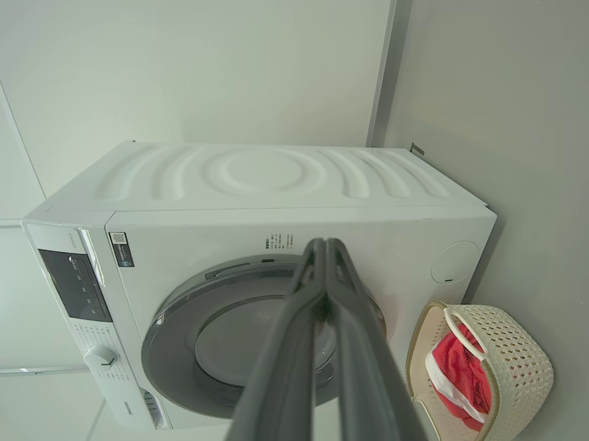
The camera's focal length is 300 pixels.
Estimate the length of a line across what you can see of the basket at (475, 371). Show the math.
Actual span ≈ 27.6 cm
Endpoints: (407, 371), (553, 371)
Span in the image = 553 - 407 = 146 px
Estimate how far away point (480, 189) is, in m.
0.623
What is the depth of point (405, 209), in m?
0.537
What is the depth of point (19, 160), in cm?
95.9
